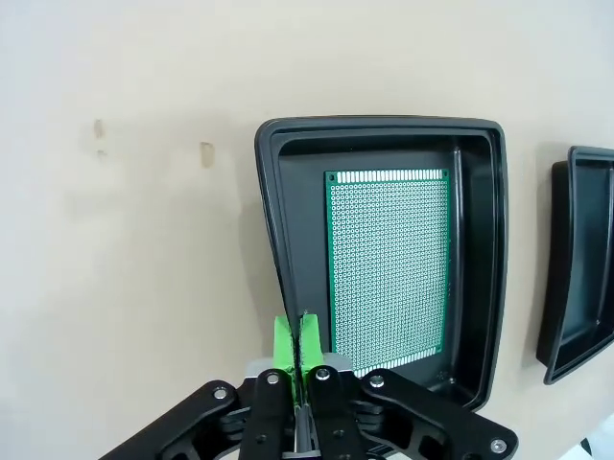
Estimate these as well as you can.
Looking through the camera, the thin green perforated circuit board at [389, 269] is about 175 mm away.
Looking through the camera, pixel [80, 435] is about 163 mm away.
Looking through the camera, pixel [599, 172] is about 232 mm away.
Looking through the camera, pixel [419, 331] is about 189 mm away.
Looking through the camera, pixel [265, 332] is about 182 mm away.
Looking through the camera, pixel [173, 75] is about 151 mm away.
